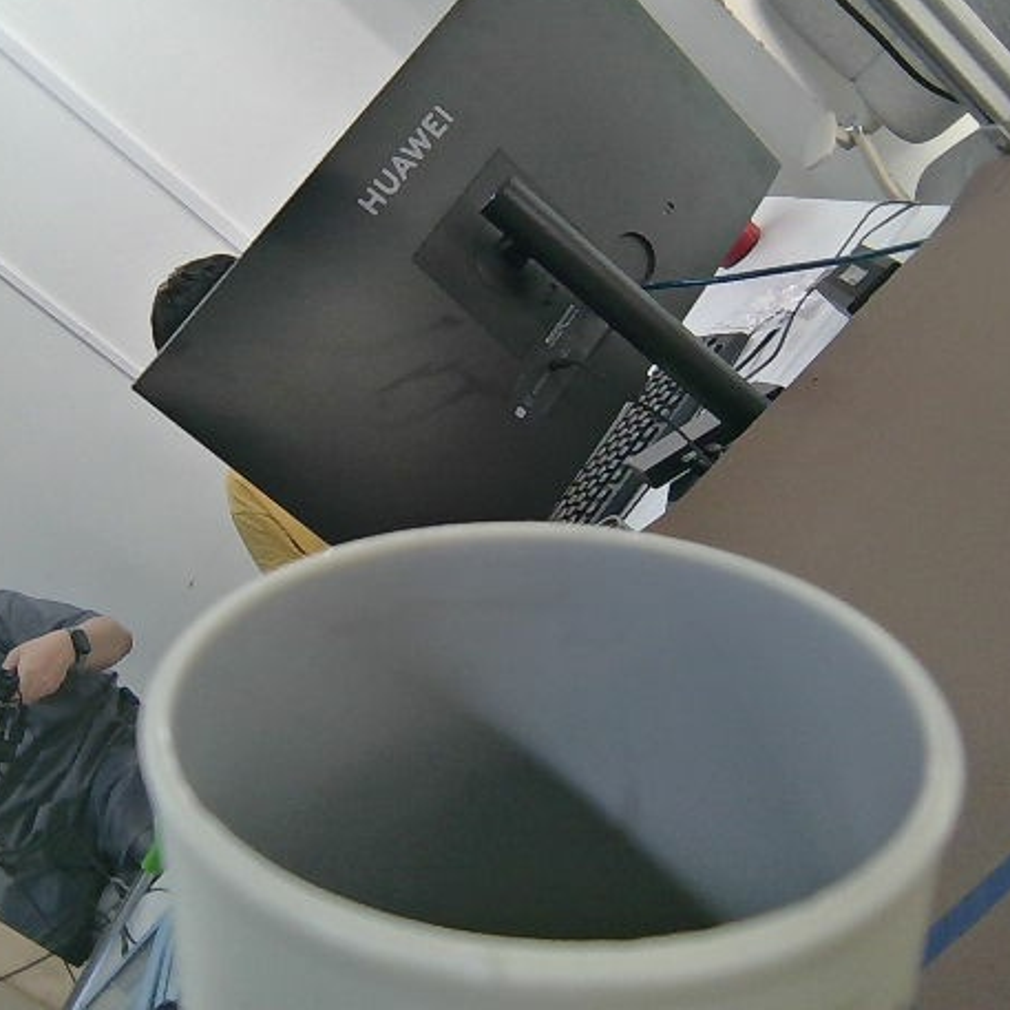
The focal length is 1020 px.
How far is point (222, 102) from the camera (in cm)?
244.7
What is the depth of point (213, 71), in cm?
242.9
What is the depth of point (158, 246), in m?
2.52
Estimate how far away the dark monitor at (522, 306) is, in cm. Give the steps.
Physical size ≈ 31.4 cm
Endpoints: (333, 146), (628, 396)
Size in the image = √((628 − 333)² + (396 − 146)²) = 387 px
Distance from the camera = focal length × physical size / size in the image = 1020 × 31.4 / 387 = 82.8 cm
